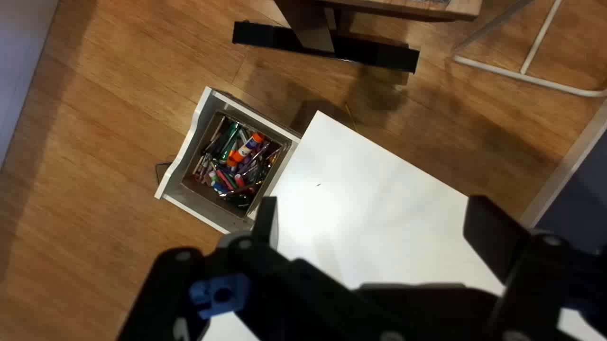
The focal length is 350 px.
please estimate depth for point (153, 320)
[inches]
Somewhere near 3.3 in.
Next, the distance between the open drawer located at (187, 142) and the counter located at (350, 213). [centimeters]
Best guess: 51.2 cm.
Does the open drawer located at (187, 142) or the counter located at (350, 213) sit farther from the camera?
It's the open drawer.
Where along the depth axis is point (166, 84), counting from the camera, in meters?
Depth: 1.394 m.
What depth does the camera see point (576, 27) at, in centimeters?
The depth is 115.0 cm.
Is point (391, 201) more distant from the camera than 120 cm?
No
